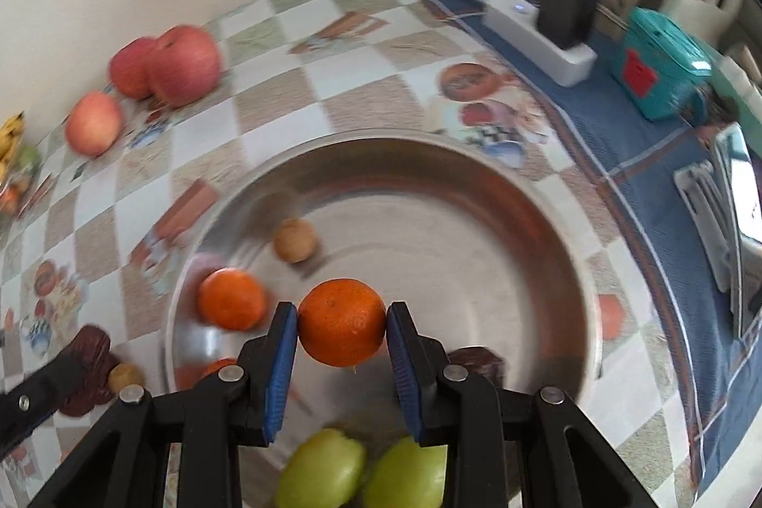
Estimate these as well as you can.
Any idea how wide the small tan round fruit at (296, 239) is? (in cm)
2.3 cm
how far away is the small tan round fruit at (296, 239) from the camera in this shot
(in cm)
18.1 cm
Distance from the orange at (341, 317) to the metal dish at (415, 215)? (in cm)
9.8 cm
